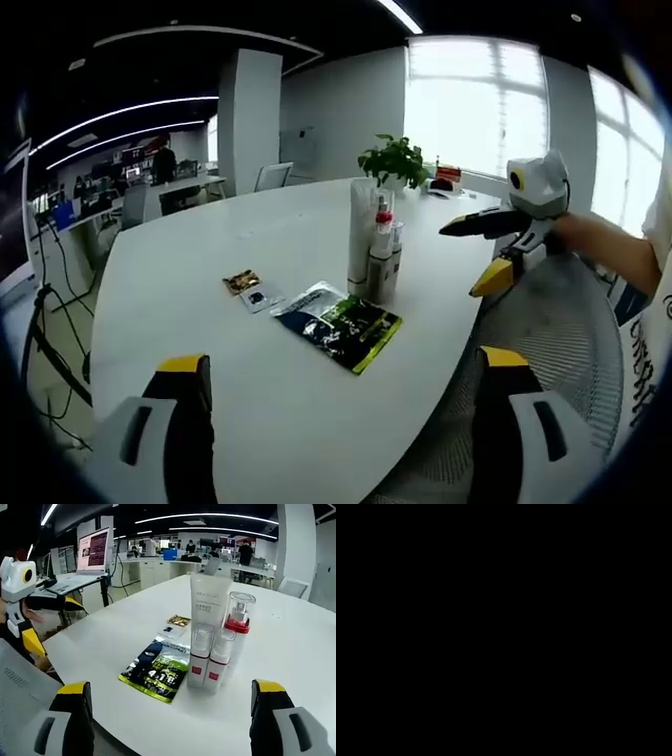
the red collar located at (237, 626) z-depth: 17.5 cm
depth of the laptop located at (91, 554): 58.6 cm
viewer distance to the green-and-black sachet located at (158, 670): 27.1 cm
